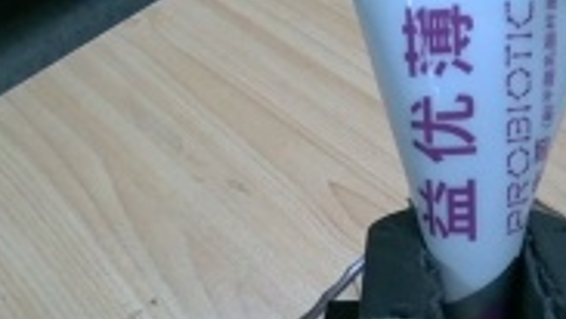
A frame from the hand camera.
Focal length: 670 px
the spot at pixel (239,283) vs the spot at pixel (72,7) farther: The spot at pixel (72,7)
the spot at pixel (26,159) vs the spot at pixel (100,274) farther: The spot at pixel (26,159)
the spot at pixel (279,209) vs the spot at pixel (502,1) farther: The spot at pixel (279,209)
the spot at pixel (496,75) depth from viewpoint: 0.072 metres
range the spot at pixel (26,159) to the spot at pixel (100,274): 0.077 metres
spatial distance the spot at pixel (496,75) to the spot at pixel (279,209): 0.201 metres
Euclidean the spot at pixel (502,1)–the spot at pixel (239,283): 0.196 metres
